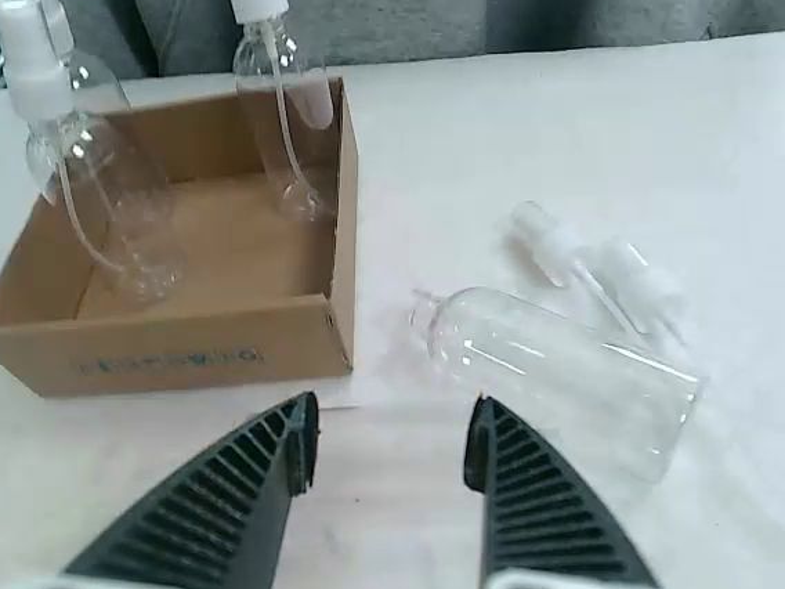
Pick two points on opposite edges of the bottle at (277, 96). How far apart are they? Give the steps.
Real size ≈ 4.5 cm
Opposite edges: (244, 107), (327, 82)
Size in pixels = √((327 − 244)² + (107 − 82)²) = 87 px
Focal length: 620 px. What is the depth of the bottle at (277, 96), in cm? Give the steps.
Depth = focal length × real size / size in pixels = 620 × 4.5 / 87 = 32.1 cm
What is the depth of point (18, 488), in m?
0.287
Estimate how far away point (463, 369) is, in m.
0.278
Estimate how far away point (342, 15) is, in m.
0.450
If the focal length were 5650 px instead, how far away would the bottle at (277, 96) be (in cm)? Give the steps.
Depth = focal length × real size / size in pixels = 5650 × 4.5 / 87 = 292.2 cm
